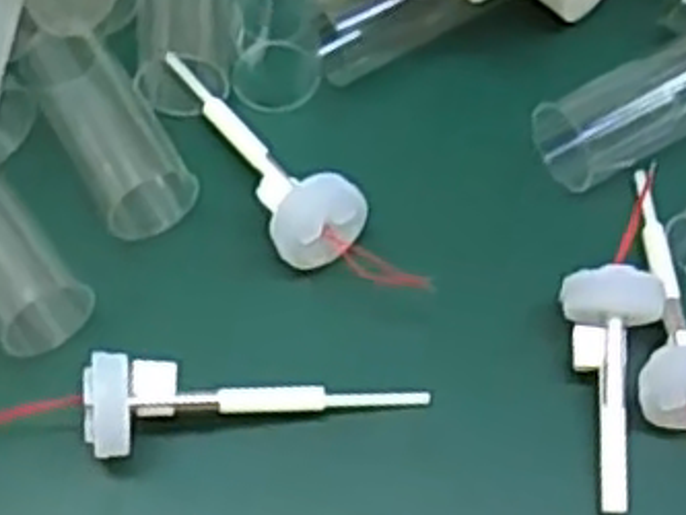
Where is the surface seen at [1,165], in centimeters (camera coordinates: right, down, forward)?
(-7.7, -2.0, 28.4)

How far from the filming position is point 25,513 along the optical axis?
0.248m

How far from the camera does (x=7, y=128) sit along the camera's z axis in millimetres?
285

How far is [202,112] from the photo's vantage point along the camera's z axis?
0.292 meters

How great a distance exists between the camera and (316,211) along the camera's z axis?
265mm

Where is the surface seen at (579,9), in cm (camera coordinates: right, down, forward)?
(5.7, -5.9, 30.6)

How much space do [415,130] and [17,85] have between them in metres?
0.092

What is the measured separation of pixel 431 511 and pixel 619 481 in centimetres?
3.8

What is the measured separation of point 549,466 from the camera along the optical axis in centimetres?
25.1

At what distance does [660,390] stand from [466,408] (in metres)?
0.039

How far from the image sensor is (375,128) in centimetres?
29.9

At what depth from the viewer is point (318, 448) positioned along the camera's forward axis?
254 mm

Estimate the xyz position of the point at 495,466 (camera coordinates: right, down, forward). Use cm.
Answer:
(3.1, 4.3, 25.2)

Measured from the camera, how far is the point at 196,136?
11.47 inches

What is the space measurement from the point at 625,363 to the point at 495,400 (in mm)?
27

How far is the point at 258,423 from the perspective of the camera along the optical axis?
25.6cm
